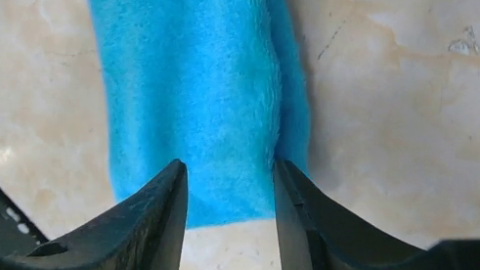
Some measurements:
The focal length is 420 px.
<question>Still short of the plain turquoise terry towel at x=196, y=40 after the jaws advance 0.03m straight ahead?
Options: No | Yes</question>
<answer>Yes</answer>
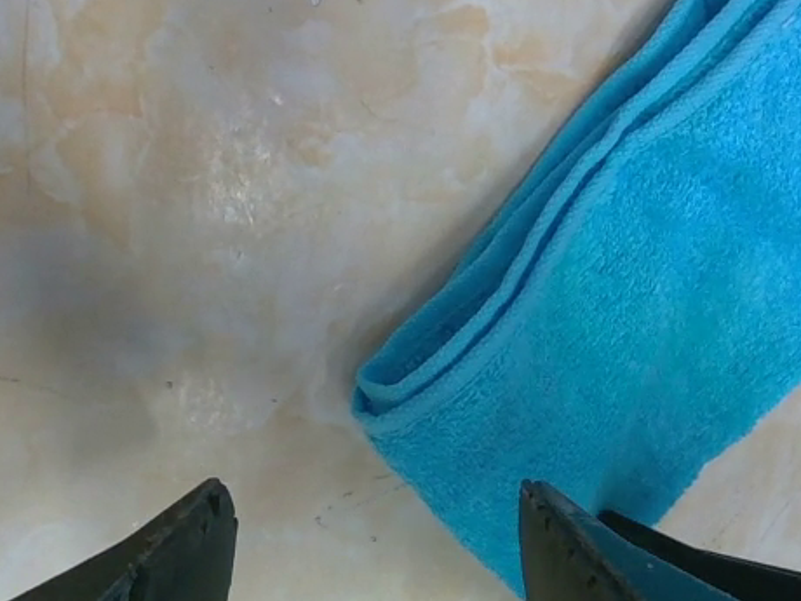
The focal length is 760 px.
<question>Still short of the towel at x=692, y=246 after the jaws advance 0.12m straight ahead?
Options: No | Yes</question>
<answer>No</answer>
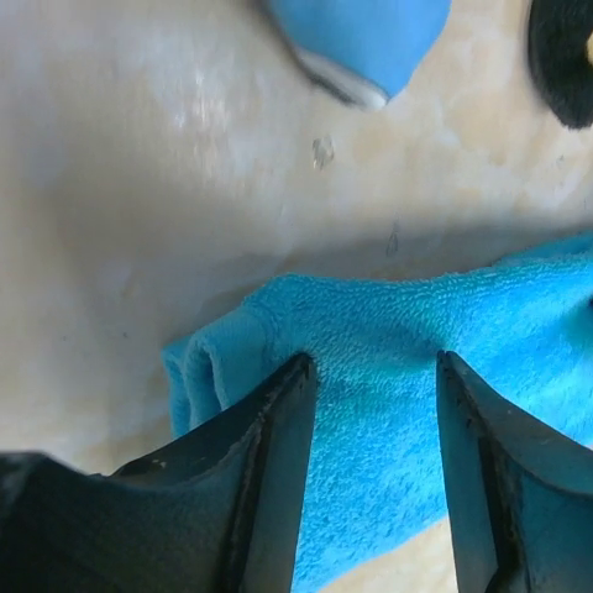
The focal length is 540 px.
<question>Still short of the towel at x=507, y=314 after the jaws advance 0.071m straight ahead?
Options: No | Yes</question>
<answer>No</answer>
